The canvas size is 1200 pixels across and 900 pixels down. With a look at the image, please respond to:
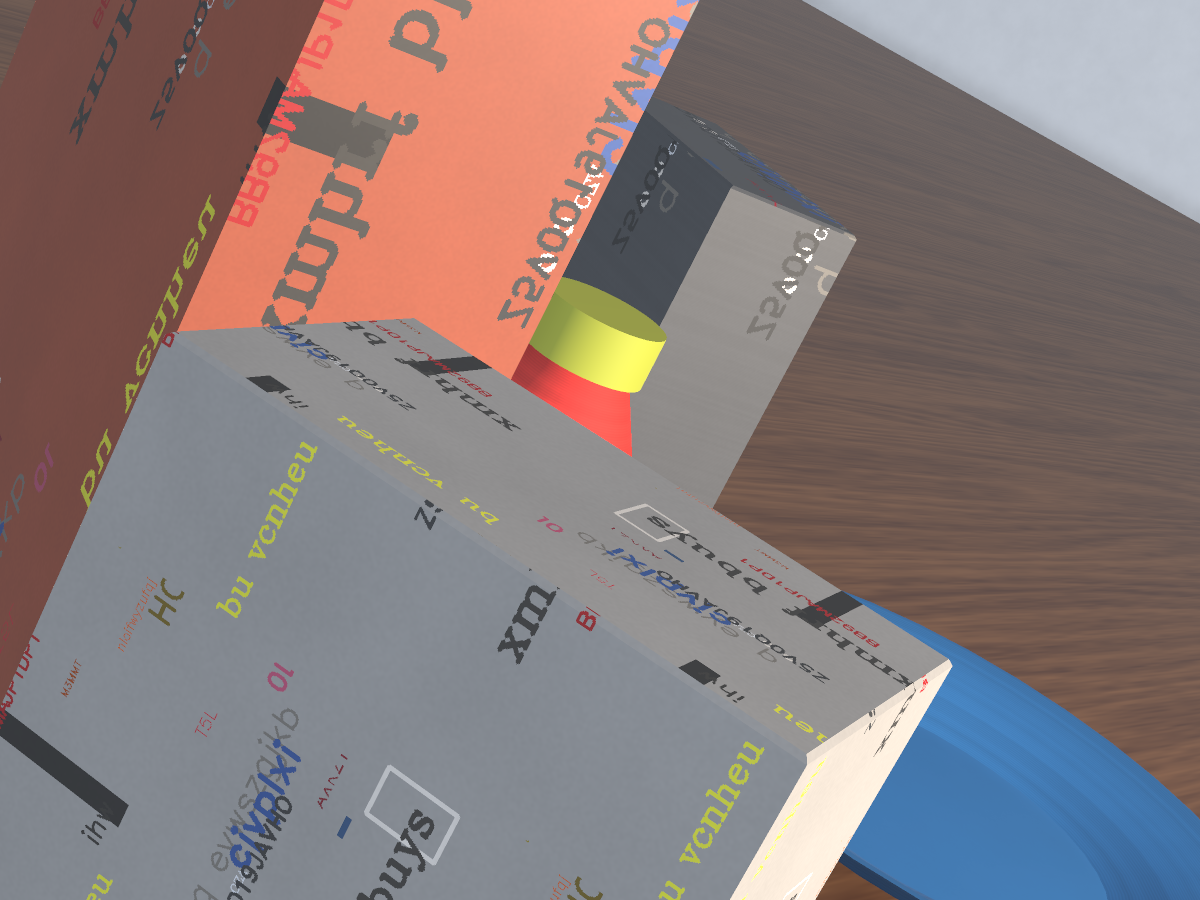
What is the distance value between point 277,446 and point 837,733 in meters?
0.076

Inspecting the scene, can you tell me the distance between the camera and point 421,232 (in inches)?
14.16

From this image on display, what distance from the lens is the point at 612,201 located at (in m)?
0.578

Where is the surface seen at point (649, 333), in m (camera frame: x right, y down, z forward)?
(0.011, -0.026, 0.478)

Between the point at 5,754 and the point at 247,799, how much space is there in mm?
38

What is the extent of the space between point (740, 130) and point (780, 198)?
5.036ft

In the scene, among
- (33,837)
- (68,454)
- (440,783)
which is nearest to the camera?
(440,783)

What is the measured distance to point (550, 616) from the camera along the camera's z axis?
250 millimetres

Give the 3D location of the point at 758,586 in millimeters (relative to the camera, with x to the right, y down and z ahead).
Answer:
(21, 18, 285)

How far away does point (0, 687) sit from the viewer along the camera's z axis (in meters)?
0.377

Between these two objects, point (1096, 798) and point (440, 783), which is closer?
point (440, 783)

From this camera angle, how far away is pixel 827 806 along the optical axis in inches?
10.57

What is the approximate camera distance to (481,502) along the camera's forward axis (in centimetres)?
26.5

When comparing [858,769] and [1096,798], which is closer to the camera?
[858,769]

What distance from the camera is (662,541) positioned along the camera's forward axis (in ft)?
0.931

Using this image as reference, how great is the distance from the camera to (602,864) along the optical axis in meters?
0.250

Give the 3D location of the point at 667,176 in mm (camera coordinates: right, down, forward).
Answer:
(18, -71, 557)

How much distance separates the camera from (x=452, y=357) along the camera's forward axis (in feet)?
1.036

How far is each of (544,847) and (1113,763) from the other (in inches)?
21.56

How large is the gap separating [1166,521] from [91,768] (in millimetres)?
1108

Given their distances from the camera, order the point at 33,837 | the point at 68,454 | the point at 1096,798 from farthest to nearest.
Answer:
the point at 1096,798, the point at 68,454, the point at 33,837

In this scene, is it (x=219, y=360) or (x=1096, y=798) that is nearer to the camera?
(x=219, y=360)

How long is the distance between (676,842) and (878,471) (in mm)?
846
